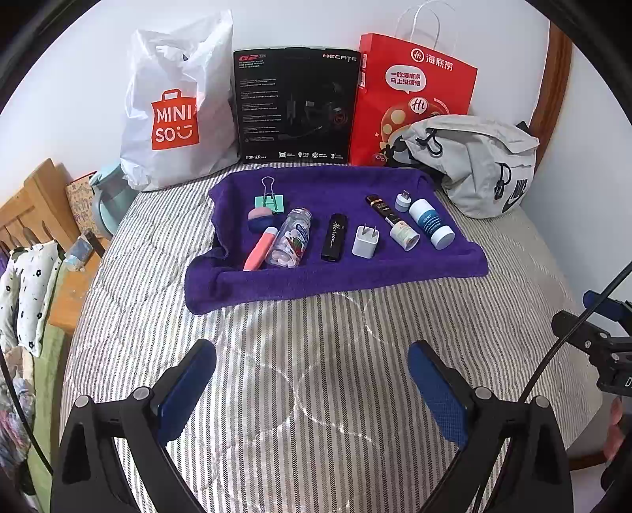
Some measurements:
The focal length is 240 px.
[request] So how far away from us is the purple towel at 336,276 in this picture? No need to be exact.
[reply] Roughly 10 inches.
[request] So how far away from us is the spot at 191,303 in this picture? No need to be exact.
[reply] Roughly 9 inches.
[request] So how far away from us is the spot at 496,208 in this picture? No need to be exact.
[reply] Roughly 14 inches.
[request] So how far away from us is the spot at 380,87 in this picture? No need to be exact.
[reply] Roughly 12 inches.
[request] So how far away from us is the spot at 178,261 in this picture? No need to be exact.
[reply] Roughly 12 inches.
